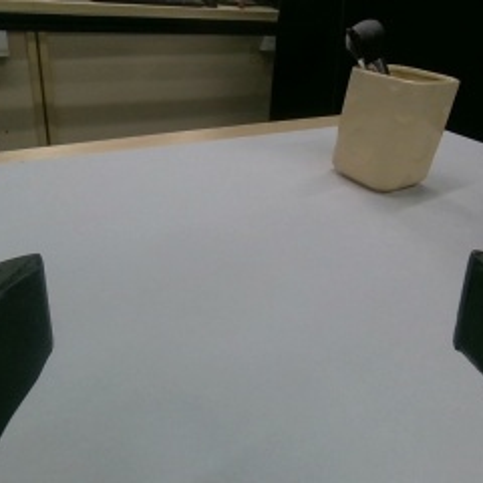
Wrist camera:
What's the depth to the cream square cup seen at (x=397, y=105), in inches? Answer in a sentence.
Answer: In camera coordinates, the cream square cup seen at (x=397, y=105) has a depth of 15.5 in.
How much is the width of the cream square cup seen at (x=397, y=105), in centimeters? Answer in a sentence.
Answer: The real width of the cream square cup seen at (x=397, y=105) is roughly 9.9 cm.
